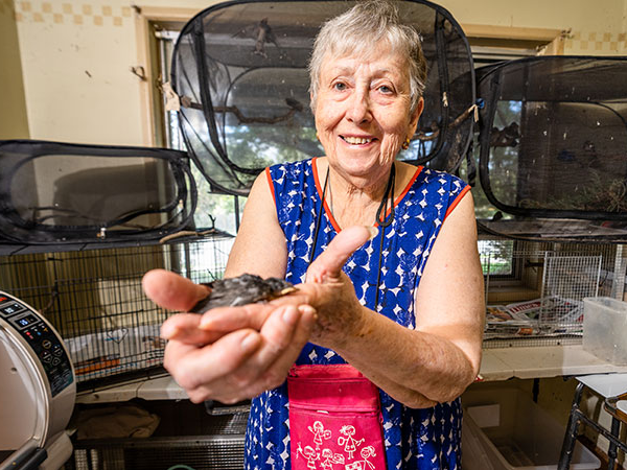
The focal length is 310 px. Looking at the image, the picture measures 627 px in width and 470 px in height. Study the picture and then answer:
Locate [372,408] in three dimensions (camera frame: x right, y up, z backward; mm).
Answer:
(113, -332, -596)

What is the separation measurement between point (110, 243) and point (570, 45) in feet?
7.76

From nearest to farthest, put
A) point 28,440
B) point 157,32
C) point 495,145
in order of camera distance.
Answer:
point 28,440 < point 495,145 < point 157,32

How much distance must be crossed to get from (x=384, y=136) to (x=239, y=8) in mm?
939

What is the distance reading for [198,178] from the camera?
1637 millimetres

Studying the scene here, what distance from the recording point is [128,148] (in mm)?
1235

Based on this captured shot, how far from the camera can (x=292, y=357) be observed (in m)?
0.33

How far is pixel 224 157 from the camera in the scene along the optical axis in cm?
127

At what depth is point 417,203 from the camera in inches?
26.2

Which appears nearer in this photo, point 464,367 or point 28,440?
point 464,367

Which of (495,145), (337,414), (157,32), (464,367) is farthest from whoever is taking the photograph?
(157,32)

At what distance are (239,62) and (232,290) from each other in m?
1.16

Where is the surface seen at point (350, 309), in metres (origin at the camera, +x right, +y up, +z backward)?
(0.05, -0.09, -0.40)

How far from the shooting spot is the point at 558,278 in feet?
4.44

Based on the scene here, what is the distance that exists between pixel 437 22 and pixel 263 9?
2.17ft

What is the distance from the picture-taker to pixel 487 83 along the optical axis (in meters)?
1.26

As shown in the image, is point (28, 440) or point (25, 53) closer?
point (28, 440)

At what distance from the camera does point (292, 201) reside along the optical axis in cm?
70

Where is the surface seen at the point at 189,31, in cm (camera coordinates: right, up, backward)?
(-48, 78, -121)

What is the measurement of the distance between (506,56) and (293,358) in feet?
6.67

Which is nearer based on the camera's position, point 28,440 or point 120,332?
point 28,440

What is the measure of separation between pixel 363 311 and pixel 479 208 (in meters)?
1.59

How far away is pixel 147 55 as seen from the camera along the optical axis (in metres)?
1.49
